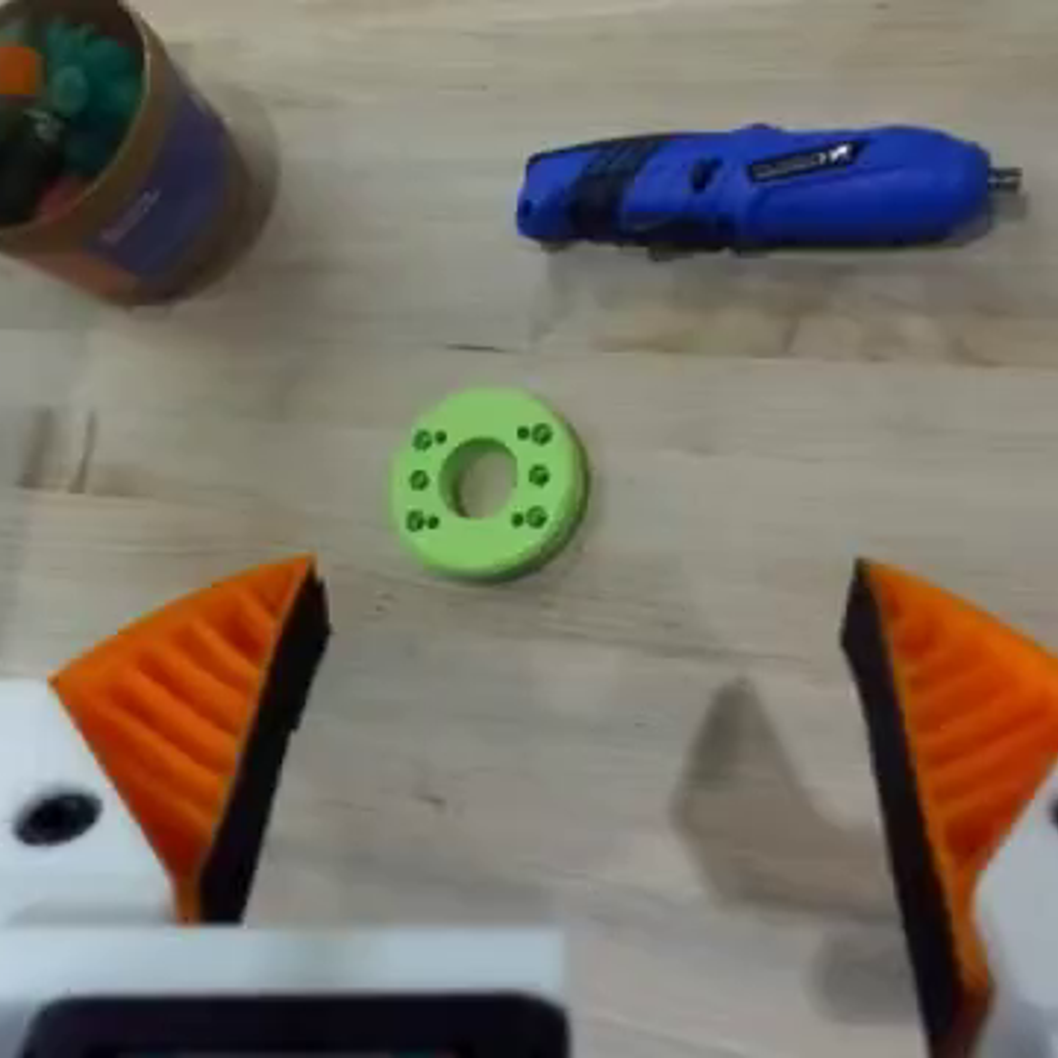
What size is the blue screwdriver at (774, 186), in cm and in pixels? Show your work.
Real size ≈ 21.6 cm
Endpoints: (524, 186), (1018, 186)
Size in pixels = 1018 - 524 = 494 px
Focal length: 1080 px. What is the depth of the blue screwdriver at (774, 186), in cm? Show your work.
Depth = focal length · real size / size in pixels = 1080 · 21.6 / 494 = 47.2 cm
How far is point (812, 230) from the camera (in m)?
0.461
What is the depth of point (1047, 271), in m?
0.452
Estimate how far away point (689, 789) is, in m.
0.444
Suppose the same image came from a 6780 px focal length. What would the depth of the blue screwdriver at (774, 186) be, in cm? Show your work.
Depth = focal length · real size / size in pixels = 6780 · 21.6 / 494 = 296.5 cm
